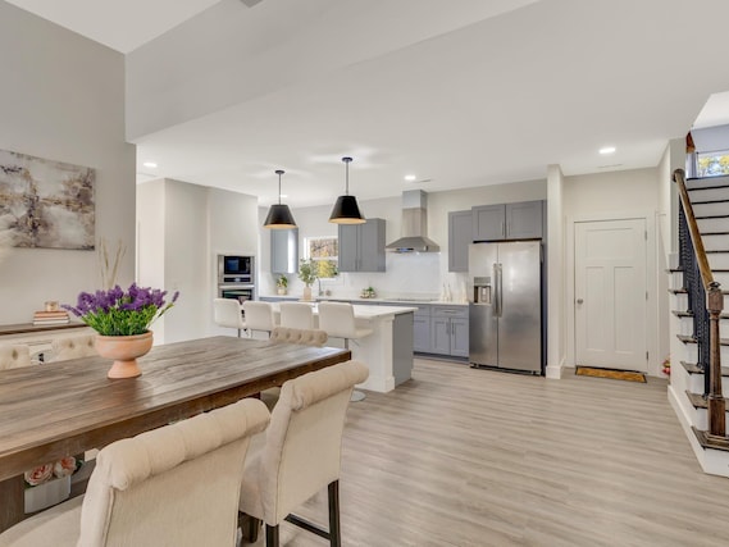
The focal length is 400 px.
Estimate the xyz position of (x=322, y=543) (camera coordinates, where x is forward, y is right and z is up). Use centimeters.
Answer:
(198, -21, -134)

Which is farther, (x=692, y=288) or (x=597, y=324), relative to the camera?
(x=597, y=324)

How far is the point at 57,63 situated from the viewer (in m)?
3.43

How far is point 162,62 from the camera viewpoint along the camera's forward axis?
374cm

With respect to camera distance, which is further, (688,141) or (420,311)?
(420,311)

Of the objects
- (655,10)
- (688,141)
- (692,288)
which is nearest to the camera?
(655,10)

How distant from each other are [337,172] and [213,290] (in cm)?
270

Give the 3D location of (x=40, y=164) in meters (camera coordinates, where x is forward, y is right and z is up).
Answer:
(3.32, -2.78, 0.93)

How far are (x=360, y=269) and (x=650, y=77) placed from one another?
4.90 m

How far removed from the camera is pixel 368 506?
7.42 feet

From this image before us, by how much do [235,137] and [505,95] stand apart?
98.6 inches

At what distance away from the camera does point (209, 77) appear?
332 cm

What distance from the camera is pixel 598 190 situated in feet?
18.2

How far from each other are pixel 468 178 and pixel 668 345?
3.29m

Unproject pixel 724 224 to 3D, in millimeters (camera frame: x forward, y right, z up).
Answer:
(4172, 3609, 490)

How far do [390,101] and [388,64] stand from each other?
549mm

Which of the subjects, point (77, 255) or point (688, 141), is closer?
point (77, 255)

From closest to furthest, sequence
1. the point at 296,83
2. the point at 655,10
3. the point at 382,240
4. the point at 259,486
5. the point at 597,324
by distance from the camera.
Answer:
the point at 259,486 → the point at 655,10 → the point at 296,83 → the point at 597,324 → the point at 382,240

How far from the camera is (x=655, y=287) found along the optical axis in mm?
5215

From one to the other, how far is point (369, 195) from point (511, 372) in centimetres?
365

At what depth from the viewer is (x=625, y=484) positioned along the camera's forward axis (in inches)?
99.9

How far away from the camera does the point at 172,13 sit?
332 centimetres

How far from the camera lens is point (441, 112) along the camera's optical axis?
11.3 feet
